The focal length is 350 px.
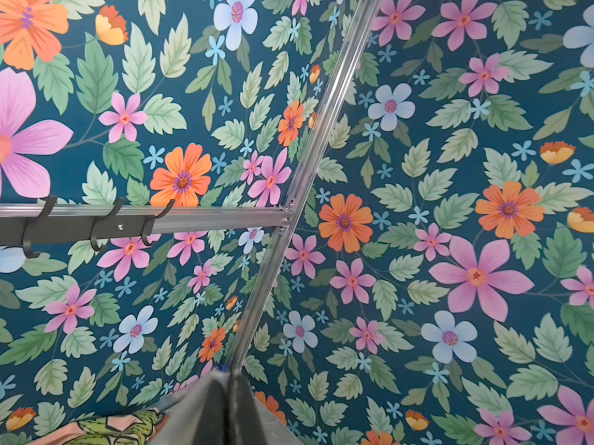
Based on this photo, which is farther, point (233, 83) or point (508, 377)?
point (508, 377)

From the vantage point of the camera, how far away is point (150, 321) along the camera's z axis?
1.953 ft

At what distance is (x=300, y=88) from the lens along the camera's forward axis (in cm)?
66.4

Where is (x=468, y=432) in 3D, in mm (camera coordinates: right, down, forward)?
(292, 344, 702)

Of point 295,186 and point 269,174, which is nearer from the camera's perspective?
point 269,174

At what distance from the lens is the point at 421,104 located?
70.2 centimetres

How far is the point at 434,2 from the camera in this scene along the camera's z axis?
683mm

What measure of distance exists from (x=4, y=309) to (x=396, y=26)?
31.32 inches

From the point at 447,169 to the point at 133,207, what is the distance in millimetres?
553

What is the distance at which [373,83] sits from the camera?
0.74 meters

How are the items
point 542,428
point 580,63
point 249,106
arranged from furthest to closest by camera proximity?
point 542,428, point 580,63, point 249,106

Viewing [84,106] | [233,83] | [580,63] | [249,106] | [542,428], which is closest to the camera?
[84,106]

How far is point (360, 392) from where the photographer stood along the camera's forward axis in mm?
784

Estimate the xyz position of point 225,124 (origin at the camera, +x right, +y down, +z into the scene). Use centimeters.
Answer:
(-11.7, -14.6, 53.1)

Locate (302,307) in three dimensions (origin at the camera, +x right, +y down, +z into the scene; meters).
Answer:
(0.003, 0.183, 0.840)

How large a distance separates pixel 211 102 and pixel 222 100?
23 mm

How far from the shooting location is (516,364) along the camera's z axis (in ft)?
2.17

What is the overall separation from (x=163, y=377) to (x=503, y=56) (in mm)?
835

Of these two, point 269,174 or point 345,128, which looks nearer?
point 269,174

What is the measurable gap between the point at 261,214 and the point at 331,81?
0.31 metres

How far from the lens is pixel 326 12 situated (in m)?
0.63

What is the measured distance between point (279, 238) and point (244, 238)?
0.12 m

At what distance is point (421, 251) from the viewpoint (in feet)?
2.35
